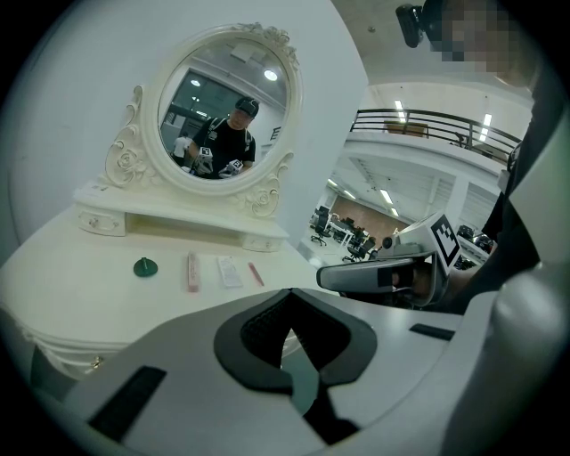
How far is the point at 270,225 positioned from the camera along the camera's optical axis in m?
0.596

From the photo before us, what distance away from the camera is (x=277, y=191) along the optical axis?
1.917 ft

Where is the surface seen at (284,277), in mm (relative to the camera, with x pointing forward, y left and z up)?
(436, 5, -174)

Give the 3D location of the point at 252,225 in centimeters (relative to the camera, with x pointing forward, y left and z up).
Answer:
(50.9, 12.9, 0.0)

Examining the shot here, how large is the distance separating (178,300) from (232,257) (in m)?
0.222

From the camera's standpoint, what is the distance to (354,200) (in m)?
4.907

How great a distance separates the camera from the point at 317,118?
0.524m

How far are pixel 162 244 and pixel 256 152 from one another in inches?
18.11

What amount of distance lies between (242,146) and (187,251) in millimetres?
415

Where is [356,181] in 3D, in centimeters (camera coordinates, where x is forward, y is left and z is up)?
(389.0, -224.7, 142.3)

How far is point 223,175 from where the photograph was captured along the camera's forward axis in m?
0.461

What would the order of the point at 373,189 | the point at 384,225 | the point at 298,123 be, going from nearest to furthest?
the point at 298,123
the point at 373,189
the point at 384,225

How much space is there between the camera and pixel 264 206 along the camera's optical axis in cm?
58.0

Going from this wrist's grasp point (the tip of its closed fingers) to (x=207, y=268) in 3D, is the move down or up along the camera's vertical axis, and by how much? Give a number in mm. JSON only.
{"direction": "down", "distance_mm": 61}

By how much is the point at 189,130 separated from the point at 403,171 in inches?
138.55

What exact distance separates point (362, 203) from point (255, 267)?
5.310 metres

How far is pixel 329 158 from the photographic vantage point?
2.333 ft

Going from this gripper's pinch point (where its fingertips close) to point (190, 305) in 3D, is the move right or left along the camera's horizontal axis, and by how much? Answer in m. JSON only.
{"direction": "left", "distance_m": 0.195}

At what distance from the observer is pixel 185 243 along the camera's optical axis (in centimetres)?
36.5

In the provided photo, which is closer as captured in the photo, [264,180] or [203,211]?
[203,211]

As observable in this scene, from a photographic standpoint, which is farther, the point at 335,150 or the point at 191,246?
the point at 335,150

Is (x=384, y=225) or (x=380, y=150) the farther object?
(x=384, y=225)

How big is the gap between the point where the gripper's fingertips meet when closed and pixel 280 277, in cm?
33.9

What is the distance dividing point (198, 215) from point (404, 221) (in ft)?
19.023

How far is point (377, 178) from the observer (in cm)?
343.6

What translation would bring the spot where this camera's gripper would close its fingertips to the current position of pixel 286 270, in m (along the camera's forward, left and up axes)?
(0.370, 0.007, -0.110)

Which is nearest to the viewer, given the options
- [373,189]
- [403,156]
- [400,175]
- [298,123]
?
[298,123]
